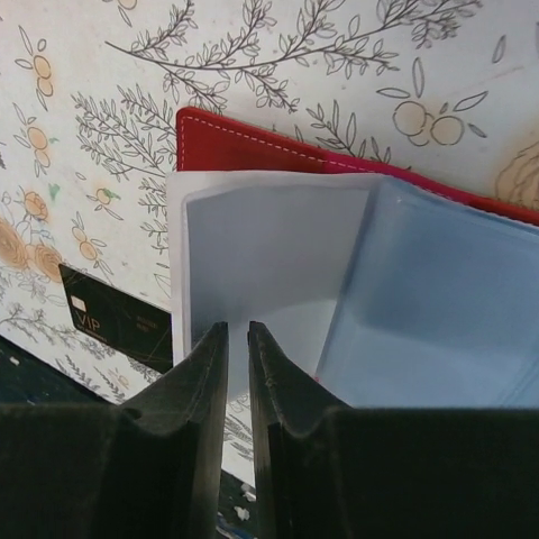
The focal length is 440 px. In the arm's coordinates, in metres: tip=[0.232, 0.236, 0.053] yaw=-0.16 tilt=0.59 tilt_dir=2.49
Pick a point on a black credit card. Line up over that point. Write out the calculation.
Black credit card: at (133, 326)
Where the gripper would land: (250, 318)
Gap right in the picture ≈ -0.093 m
Gap up in the picture ≈ -0.067 m
Picture right, in the arm's axes = (cos(yaw), sin(yaw)) = (cos(-0.16), sin(-0.16)) = (0.987, -0.159)
Picture up, in the arm's axes = (-sin(yaw), cos(yaw)) = (0.159, 0.987)
Move = gap right × picture right + gap up × picture up = -0.093 × (0.987, -0.159) + (-0.067) × (0.159, 0.987) = (-0.102, -0.051) m
Target = tip + move = (0.232, 0.236) + (-0.102, -0.051) = (0.130, 0.185) m
Length of the move = √((-0.102)² + (-0.051)²) = 0.114 m
Lined up to begin with (within 0.02 m)? 0.114 ≥ 0.02, so no
